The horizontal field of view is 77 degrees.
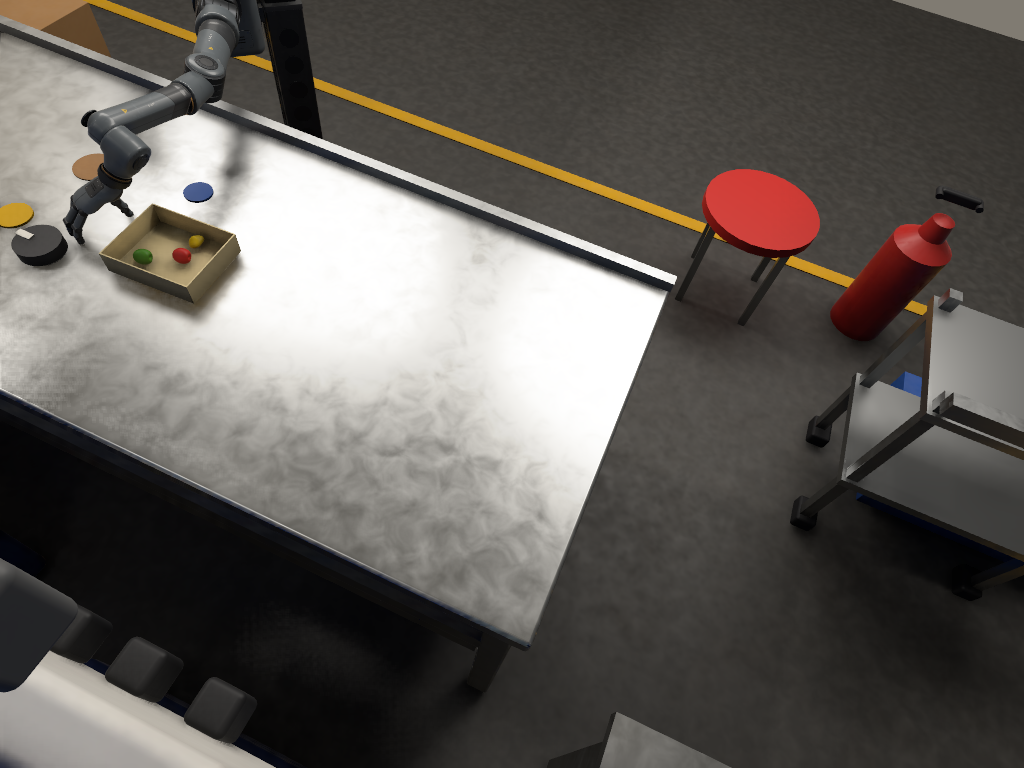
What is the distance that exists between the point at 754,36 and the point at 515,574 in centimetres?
410.6

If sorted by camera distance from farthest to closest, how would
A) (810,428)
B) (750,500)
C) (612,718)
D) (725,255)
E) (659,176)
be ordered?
(659,176) > (725,255) > (810,428) > (750,500) > (612,718)

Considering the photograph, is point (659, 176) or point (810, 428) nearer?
point (810, 428)

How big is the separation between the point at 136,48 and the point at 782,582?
12.630ft

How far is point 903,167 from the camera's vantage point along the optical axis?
3.457 m

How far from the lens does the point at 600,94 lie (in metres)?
3.516

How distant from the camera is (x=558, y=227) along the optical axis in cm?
291.4

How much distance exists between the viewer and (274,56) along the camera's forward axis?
203.1 cm

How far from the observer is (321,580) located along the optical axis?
196.3cm

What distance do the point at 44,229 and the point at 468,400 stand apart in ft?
3.427

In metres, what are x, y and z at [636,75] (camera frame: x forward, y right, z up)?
(3.656, 0.706, 1.750)

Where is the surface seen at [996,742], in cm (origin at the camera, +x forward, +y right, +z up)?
(192.4, 144.7, -107.0)

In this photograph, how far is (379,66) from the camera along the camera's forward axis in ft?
11.259

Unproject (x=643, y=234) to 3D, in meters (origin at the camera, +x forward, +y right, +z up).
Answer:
(2.951, 0.602, 0.685)

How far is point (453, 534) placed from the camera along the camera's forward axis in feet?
3.972

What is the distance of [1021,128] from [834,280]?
2.063 m

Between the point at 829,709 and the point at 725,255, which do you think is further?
the point at 725,255

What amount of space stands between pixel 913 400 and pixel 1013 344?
1.328 ft

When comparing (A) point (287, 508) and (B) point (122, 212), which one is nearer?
(A) point (287, 508)

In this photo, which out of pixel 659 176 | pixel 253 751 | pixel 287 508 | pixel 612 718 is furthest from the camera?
pixel 659 176

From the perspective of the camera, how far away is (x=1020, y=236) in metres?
3.246

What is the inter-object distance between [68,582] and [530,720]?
1399 mm

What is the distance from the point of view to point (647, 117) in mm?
3448
